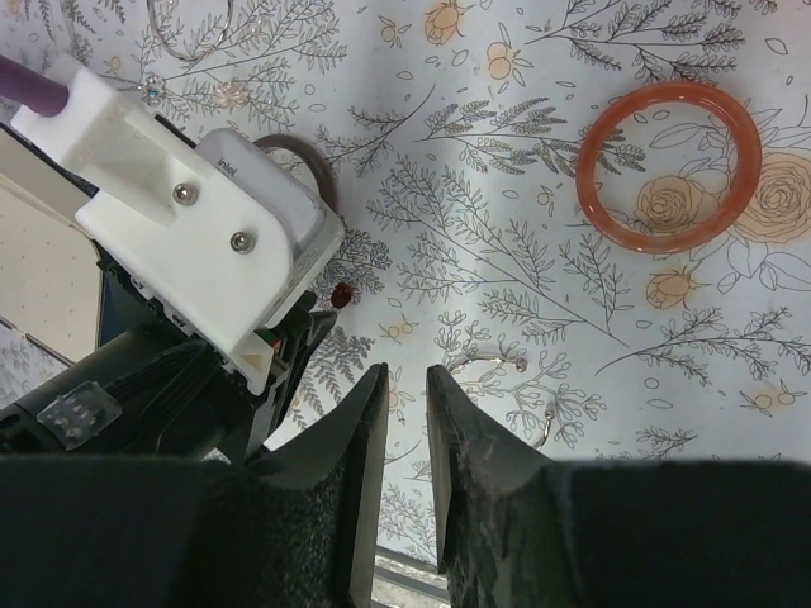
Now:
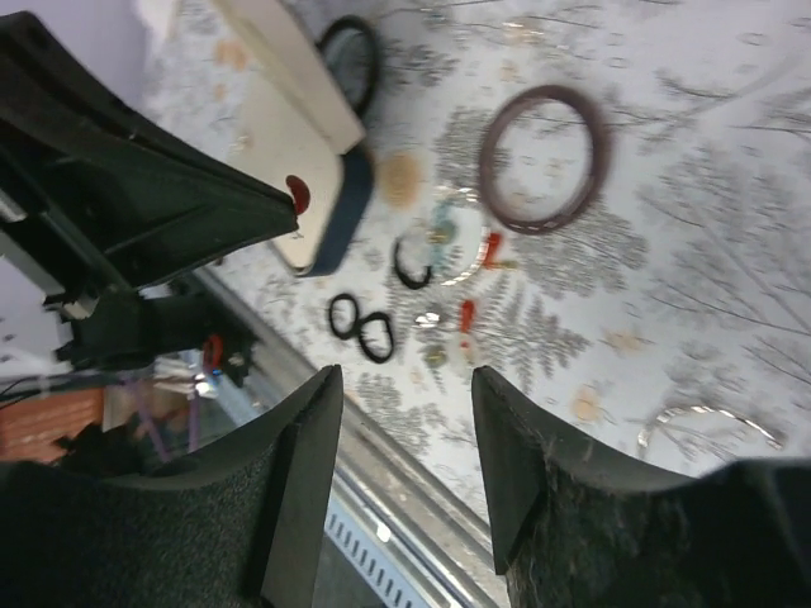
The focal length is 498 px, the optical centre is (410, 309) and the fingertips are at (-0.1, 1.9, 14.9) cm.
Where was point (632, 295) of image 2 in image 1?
[391, 290]
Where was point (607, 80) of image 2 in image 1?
[315, 123]
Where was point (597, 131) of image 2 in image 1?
[320, 165]
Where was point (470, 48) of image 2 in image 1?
[193, 116]
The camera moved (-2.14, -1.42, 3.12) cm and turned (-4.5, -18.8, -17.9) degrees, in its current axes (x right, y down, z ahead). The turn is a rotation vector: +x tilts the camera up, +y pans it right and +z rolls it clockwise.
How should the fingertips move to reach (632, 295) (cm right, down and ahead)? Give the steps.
In image 1: (391, 290)
Lens distortion: small
With the camera's turn undone = (391, 290) rotated by (4.5, 18.8, 17.9) degrees = (570, 270)
Shift in x = 570 - 632 = -62 px
Pixels from centre = 570 - 410 = 160 px
Depth = (focal length * move right - pixels from centre * move ahead) / shift = (498 * (-2.14) - 160 * 3.12) / (-62) = (-1065.72 - 499.2) / (-62) = -1564.92 / (-62) = 25.2 cm
Right of the camera = (x - centre x) * depth / focal length = (632 - 410) * 25.2 / 498 = 11.2 cm
Down from the camera = (y - centre y) * depth / focal length = (295 - 309) * 25.2 / 498 = -0.7 cm
From the fingertips = (right, down, depth) - fingertips = (11.2, -0.7, 25.2) - (-0.1, 1.9, 14.9) = (11.3, -2.6, 10.3) cm
Would closing now pinch that exact spot? no
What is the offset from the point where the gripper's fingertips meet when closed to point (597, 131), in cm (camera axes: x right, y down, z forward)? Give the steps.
In image 1: (320, 165)
Lens distortion: small
With the camera's turn undone = (320, 165) rotated by (4.5, 18.8, 17.9) degrees = (539, 125)
Shift in x = 539 - 597 = -58 px
Pixels from centre = 539 - 410 = 129 px
Depth = (focal length * move right - pixels from centre * move ahead) / shift = (498 * (-2.14) - 129 * 3.12) / (-58) = (-1065.72 - 402.48) / (-58) = -1468.2 / (-58) = 25.3 cm
Right of the camera ≈ 9.6 cm
Down from the camera ≈ -9.2 cm
From the fingertips = (right, down, depth) - fingertips = (9.6, -9.2, 25.3) - (-0.1, 1.9, 14.9) = (9.7, -11.1, 10.4) cm
Would closing now pinch that exact spot? no
